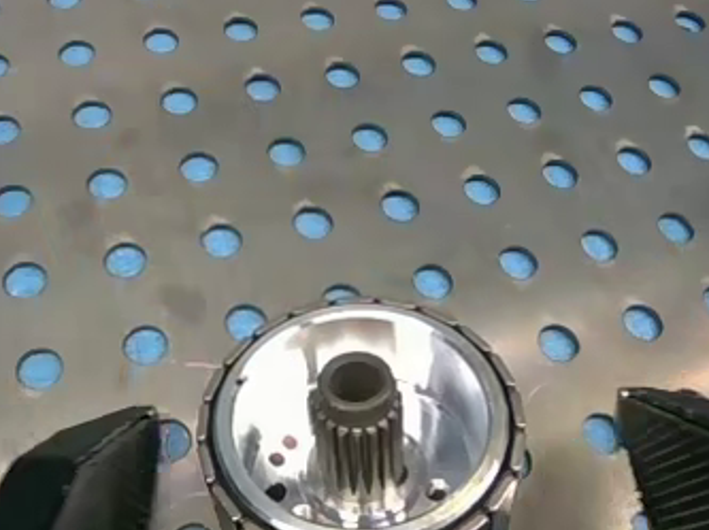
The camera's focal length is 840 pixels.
what's the real distance the point at column 86, row 258 to the point at column 367, row 235
Report lengths in centimetres.

~4.9 cm

Is the point at column 392, row 316 or the point at column 86, row 258 the nearer one?

The point at column 392, row 316 is in front.

How far does the camera sit from the point at column 352, row 141? Report lengths in centimetres.

It's about 16.3 cm away.

Looking at this photo, what's the depth of the point at column 64, row 107? Report lengths in centimetres.

The camera is 16.0 cm from the point at column 64, row 107.

Find the distance between the point at column 358, row 237 and the camera. Report lengths in centimetres.

That's 15.0 cm.

The point at column 367, row 235 — depth? Report lengths in centimetres.

15.0 cm.

